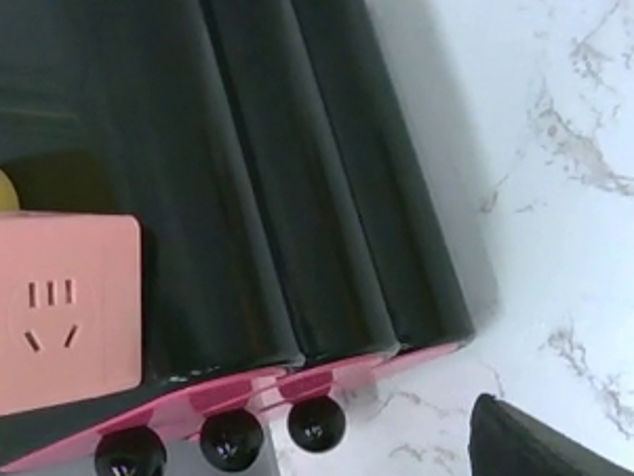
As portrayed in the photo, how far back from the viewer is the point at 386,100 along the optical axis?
40.2cm

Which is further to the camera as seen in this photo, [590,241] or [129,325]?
[590,241]

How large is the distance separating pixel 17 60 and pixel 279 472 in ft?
0.943

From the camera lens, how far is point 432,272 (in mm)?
375

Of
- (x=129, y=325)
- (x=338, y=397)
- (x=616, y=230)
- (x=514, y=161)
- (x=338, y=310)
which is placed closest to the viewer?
(x=129, y=325)

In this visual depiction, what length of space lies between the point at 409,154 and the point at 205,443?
0.543ft

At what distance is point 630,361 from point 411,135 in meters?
0.153

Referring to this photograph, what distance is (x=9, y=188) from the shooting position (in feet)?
1.092

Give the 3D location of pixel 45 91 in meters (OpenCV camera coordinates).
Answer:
(-0.106, -0.057, 0.319)

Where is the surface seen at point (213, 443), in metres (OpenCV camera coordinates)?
(-0.048, 0.095, 0.374)

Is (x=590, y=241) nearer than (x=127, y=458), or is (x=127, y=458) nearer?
(x=127, y=458)

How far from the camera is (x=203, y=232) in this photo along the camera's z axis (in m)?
0.288

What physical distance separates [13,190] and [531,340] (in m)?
0.238

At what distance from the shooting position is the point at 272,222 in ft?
1.039

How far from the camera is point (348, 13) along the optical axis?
40.7 cm

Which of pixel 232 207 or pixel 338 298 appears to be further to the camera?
pixel 338 298

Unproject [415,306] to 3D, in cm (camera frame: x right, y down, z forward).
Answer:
(4.2, 3.0, 36.2)

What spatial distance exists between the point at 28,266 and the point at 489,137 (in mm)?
238

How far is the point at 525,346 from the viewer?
1.272 feet

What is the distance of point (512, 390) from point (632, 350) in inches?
2.31

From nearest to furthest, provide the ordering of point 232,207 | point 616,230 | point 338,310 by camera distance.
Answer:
point 232,207, point 338,310, point 616,230

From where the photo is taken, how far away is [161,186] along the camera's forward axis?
289mm

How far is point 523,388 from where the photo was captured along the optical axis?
0.388 m
